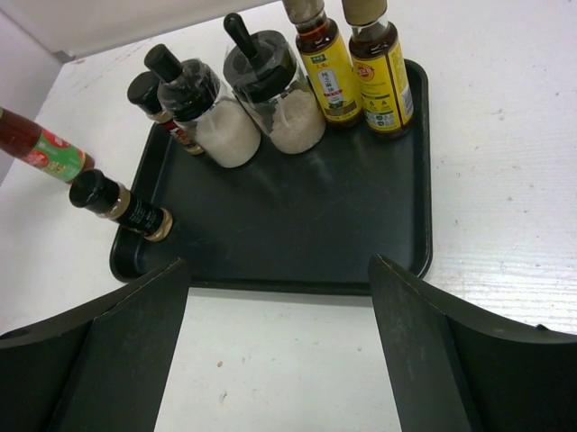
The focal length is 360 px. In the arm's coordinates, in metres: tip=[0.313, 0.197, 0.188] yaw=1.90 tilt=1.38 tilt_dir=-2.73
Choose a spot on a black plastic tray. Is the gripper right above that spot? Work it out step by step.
Black plastic tray: pixel (281, 222)
Going straight down, the gripper lands at: (368, 332)
Gap right in the image ≈ -0.073 m
Gap up in the image ≈ 0.112 m
Image right, in the arm's axes = (cos(yaw), sin(yaw)) = (cos(1.90), sin(1.90)) = (-0.323, 0.946)
Image up, in the arm's axes = (-sin(yaw), cos(yaw)) = (-0.946, -0.323)
Move = gap right * image right + gap up * image up = -0.073 * (-0.323, 0.946) + 0.112 * (-0.946, -0.323) = (-0.082, -0.105) m
New position = tip + move = (0.313, 0.197) + (-0.082, -0.105) = (0.231, 0.092) m
Distance to move = sqrt((-0.082)^2 + (-0.105)^2) = 0.133 m
Lined up (within 0.02 m)? 0.133 >= 0.02, so no
